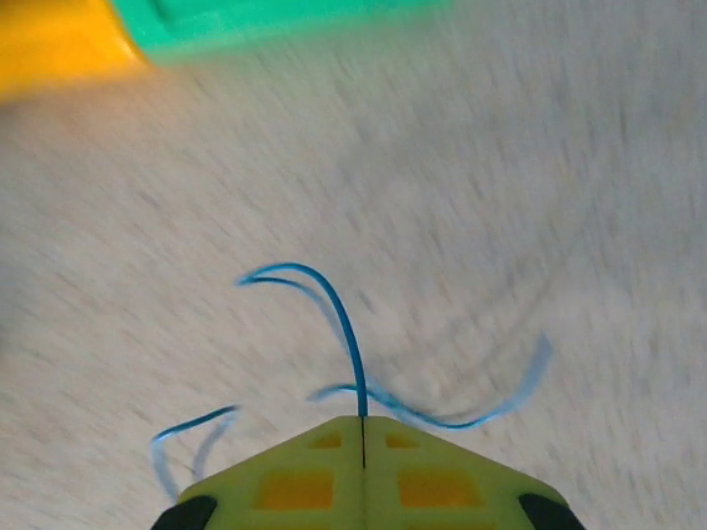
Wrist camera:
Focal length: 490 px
Point (593, 149): more than 0.092 metres from the lens or not? Reply YES or NO.
YES
At what distance from the camera does point (441, 430) appear?
0.177 metres
Camera-to-point (147, 398) range?
0.216 metres
Give me the difference in range between point (379, 123) and point (640, 471), the first being farther.
0.035 metres
Please determine how far apart point (262, 63) and point (248, 365) are.
0.129 metres
depth from camera for point (248, 365)
0.202 metres
Tell me the distance from the viewpoint to point (262, 63).
0.210 metres
